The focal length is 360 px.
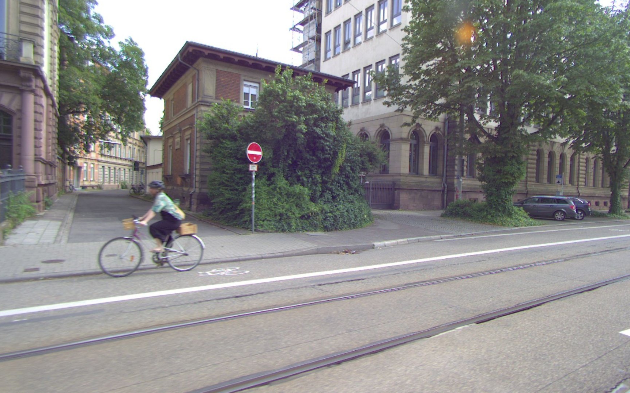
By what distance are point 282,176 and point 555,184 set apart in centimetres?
3268

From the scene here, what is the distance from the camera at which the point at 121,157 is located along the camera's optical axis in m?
56.6

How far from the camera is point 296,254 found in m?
9.05

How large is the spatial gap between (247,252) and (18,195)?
27.8 feet

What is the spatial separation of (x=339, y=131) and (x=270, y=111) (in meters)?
3.15

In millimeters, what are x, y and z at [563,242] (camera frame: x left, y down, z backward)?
(-7614, 1356, -10991)

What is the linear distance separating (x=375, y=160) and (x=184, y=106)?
1061cm

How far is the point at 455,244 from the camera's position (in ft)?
34.2

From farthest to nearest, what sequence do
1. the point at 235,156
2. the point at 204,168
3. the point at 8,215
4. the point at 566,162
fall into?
1. the point at 566,162
2. the point at 204,168
3. the point at 235,156
4. the point at 8,215

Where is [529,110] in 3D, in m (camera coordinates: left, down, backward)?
(-10.37, -4.01, -17.33)

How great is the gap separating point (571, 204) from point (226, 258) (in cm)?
2296

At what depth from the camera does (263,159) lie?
12691 mm

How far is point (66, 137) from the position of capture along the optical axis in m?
31.6

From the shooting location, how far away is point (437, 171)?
26.4 meters

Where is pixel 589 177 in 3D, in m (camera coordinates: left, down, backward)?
(-30.66, -2.10, -39.89)

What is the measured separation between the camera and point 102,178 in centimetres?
4973

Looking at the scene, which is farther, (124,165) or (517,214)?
(124,165)

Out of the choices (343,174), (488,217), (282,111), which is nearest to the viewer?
(282,111)

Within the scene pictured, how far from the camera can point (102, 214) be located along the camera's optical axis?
555 inches

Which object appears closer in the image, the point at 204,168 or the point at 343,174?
the point at 343,174

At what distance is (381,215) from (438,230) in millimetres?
4245

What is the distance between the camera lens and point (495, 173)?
18.2 m

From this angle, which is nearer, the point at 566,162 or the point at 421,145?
the point at 421,145
